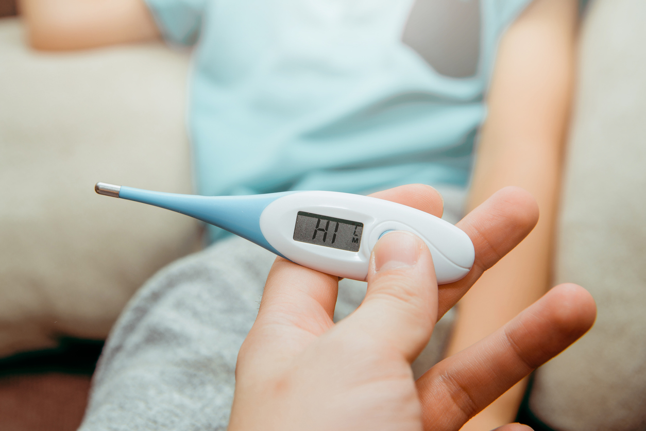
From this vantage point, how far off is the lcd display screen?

The distance between the lens and the lcd display screen is 154 millimeters.

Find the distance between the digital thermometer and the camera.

The digital thermometer is at a depth of 154 millimeters.

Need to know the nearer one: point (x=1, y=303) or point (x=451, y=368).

Of point (x=1, y=303) and point (x=451, y=368), the camera is closer to point (x=451, y=368).

